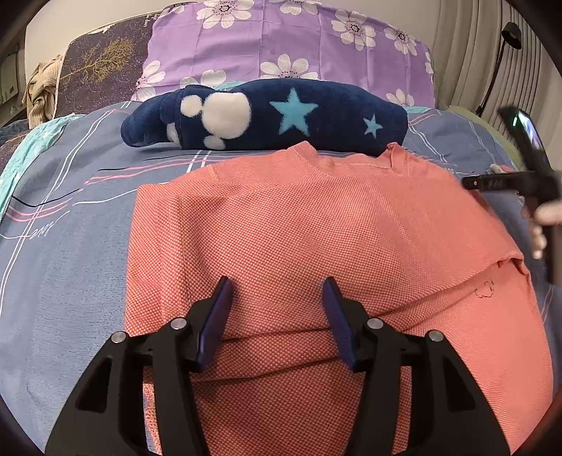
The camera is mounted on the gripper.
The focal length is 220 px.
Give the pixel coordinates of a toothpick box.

I can't see the toothpick box here.

